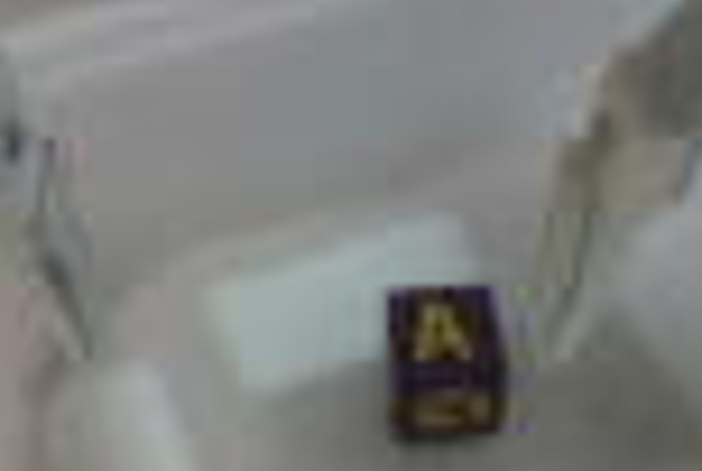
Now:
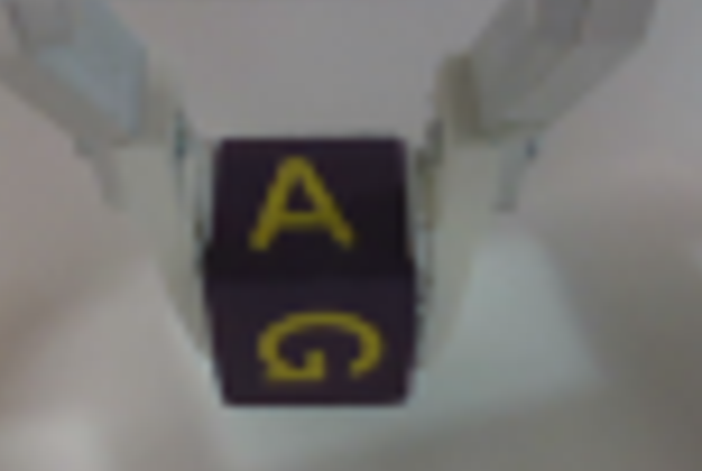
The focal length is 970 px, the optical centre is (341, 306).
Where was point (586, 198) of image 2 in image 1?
[487, 197]
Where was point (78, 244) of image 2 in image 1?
[136, 256]
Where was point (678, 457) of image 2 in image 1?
[554, 372]
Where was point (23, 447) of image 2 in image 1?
[129, 401]
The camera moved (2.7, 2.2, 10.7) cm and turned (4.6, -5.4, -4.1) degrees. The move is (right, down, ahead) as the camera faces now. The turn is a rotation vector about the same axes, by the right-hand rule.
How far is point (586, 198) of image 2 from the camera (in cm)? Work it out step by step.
Match in image 1: (487, 197)
Lens distortion: small
With the camera's turn undone = (487, 197) rotated by (-4.6, 5.4, 4.1) degrees = (586, 288)
Shift in y = 288 - 198 = 90 px
Pixels from centre = 288 - 306 = -18 px
Depth = (focal length × move down - pixels from centre × move ahead) / shift = (970 × 2.2 - (-18) × 10.7) / 90 = (2134 - (-192.6)) / 90 = 2326.6 / 90 = 25.9 cm
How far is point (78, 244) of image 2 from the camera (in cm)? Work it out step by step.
Match in image 1: (136, 256)
Lens distortion: small
With the camera's turn undone = (136, 256) rotated by (-4.6, 5.4, 4.1) degrees = (231, 323)
Shift in x = 231 - 78 = 153 px
Pixels from centre = 231 - 341 = -110 px
Depth = (focal length × move right - pixels from centre × move ahead) / shift = (970 × 2.7 - (-110) × 10.7) / 153 = (2619 - (-1177)) / 153 = 3796 / 153 = 24.8 cm
